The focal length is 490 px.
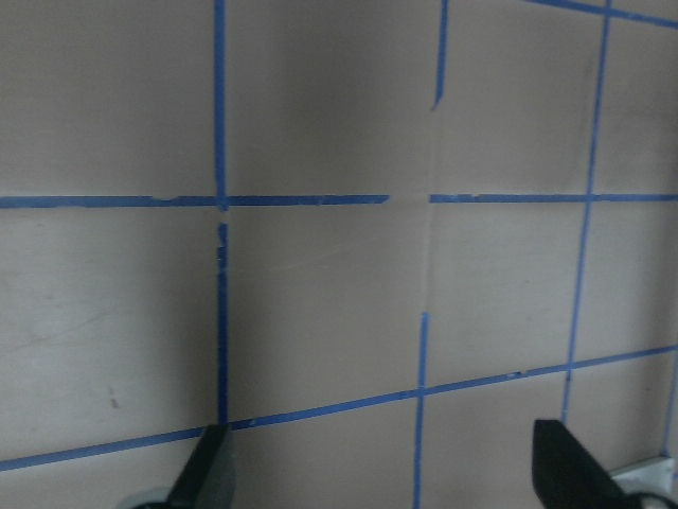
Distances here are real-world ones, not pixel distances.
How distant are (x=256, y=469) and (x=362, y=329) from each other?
19.3 cm

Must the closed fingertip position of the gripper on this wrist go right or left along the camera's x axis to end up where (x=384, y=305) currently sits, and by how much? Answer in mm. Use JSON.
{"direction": "right", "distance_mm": 37}

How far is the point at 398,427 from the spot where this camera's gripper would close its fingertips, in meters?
0.476

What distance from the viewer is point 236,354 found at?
51.5cm

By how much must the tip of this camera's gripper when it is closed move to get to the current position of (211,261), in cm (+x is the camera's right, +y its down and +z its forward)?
(-14.3, -5.3, 33.0)

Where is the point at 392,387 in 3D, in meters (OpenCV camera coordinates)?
(0.061, 0.159, 0.595)

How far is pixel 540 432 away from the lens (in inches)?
5.51

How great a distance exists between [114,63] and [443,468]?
23.45 inches

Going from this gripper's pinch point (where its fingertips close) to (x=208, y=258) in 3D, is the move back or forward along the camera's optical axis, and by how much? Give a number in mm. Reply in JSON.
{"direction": "forward", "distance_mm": 329}

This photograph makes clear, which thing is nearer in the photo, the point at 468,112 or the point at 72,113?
the point at 72,113

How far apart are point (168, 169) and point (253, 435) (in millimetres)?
294

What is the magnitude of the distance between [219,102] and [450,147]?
0.266m

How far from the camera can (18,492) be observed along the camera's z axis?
453 mm

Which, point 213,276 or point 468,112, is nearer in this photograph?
point 213,276

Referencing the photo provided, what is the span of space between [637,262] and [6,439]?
80.7 cm

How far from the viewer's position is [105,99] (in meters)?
0.435

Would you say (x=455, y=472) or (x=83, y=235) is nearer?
(x=83, y=235)

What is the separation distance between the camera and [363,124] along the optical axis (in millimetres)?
530

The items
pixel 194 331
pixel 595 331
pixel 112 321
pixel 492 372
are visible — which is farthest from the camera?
pixel 595 331

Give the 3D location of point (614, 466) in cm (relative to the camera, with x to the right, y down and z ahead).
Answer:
(43.2, 33.2, 77.5)

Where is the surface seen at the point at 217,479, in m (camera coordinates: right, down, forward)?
(-0.033, 0.059, 0.129)

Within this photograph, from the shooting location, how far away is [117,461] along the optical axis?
0.484 meters

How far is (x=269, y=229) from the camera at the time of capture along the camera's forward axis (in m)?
0.508

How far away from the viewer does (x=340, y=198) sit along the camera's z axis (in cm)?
53.3

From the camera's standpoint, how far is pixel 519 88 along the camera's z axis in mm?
600

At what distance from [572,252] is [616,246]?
8.3 cm

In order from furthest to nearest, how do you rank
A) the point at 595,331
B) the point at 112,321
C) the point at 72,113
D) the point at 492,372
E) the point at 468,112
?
the point at 595,331 → the point at 492,372 → the point at 468,112 → the point at 112,321 → the point at 72,113
